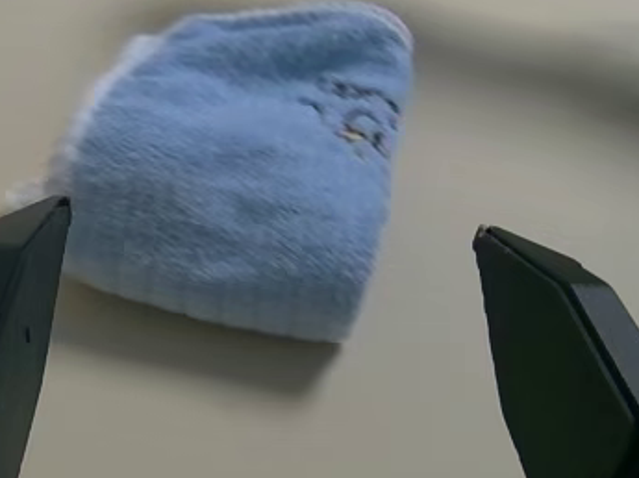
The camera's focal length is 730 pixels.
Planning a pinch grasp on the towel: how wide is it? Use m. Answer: Looks like 0.124 m.
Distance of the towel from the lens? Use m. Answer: 0.276 m.
